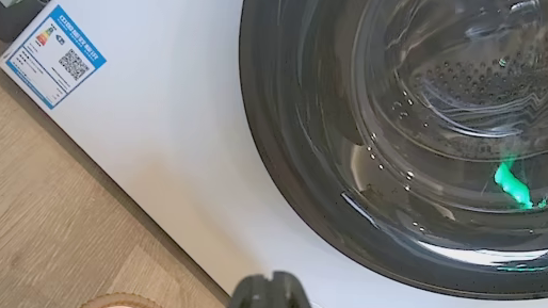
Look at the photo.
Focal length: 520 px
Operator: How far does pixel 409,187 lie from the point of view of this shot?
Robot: 53.5 centimeters.
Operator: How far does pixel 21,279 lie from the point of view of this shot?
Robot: 52.7 centimeters.
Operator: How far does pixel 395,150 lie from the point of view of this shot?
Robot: 53.3 centimeters.
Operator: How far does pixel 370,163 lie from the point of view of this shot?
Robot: 52.7 centimeters.
